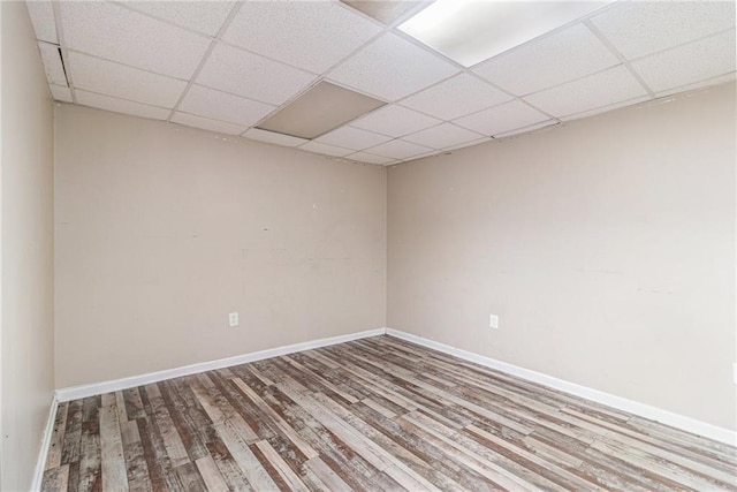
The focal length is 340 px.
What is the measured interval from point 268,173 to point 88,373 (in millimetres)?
2373

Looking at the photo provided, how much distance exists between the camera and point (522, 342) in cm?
327

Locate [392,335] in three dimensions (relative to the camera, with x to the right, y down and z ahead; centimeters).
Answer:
(32, 121, 465)

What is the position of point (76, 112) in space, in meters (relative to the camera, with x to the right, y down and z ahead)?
(-2.29, -1.05, 2.70)

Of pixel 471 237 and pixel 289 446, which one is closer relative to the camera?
pixel 289 446

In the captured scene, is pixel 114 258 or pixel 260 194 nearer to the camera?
pixel 114 258

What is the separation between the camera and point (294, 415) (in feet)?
8.27

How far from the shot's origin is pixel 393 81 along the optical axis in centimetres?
224

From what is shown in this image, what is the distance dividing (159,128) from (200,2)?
1.90 metres

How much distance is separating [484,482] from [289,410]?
143 centimetres

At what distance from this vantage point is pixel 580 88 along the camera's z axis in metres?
2.29

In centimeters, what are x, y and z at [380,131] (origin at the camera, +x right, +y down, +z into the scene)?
(11, -108, 325)

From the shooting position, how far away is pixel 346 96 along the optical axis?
8.18 feet

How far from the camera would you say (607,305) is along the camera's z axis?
274cm

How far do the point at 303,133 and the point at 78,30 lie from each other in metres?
1.81

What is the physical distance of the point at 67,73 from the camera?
7.11 ft

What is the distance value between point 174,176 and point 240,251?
3.01 feet

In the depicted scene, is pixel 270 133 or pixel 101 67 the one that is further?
pixel 270 133

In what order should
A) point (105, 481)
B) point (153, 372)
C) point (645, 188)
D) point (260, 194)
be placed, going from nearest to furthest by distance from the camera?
1. point (105, 481)
2. point (645, 188)
3. point (153, 372)
4. point (260, 194)

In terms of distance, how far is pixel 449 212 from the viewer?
3955mm

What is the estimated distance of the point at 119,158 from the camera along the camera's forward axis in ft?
9.48

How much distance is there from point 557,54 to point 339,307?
3370 mm

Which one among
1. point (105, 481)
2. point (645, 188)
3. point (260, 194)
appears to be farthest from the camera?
point (260, 194)
